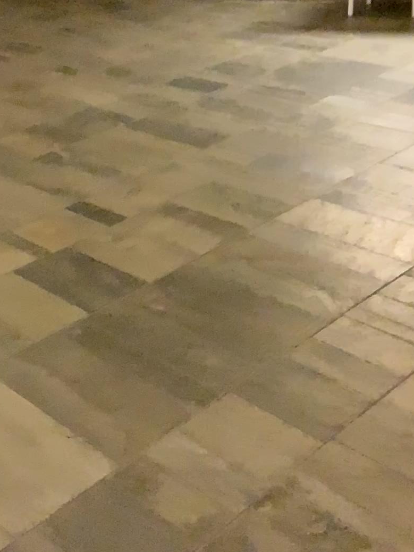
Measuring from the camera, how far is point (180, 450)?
209 centimetres

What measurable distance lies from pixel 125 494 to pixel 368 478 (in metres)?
0.55

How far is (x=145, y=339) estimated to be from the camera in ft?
8.32

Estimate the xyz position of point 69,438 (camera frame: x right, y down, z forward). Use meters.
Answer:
(-0.35, 0.41, 2.15)

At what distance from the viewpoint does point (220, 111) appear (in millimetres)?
4430

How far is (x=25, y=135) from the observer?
426 centimetres

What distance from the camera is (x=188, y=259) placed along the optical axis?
9.70 feet

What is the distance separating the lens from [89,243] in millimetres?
3116

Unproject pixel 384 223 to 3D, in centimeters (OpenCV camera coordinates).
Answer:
(64, -19, 311)

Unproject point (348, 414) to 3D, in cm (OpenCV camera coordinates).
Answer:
(35, 34, 217)

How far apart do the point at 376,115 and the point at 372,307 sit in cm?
187

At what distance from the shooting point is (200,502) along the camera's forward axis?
1.93 metres

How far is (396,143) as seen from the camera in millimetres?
3845

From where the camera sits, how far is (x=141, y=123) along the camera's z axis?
170 inches
